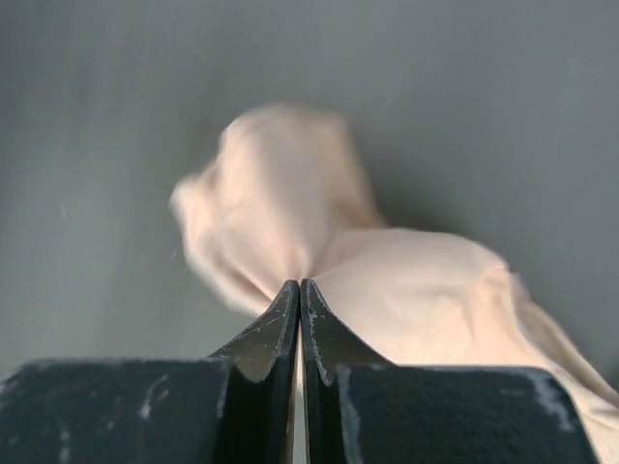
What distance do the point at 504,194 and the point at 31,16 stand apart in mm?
478

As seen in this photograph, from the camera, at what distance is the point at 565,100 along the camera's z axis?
0.337 m

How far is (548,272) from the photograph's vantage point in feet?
1.167

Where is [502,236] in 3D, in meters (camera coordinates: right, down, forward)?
(0.182, 0.001, 0.355)

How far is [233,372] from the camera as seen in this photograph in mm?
34

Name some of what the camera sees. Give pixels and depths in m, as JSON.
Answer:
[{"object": "peach t-shirt", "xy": [416, 280], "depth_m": 0.330}]

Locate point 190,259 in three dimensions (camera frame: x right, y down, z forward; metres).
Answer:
(-0.118, 0.024, 0.375)

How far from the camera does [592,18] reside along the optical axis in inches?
12.90

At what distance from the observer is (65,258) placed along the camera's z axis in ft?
1.257

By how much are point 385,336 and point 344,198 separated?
0.422 ft

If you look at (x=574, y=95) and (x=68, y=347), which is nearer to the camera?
(x=574, y=95)

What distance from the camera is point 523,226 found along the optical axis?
1.156 feet

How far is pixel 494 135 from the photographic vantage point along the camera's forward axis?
34.5cm

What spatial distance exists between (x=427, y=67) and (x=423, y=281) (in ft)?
0.635

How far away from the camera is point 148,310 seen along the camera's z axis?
0.384 meters

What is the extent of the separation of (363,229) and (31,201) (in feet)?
1.092
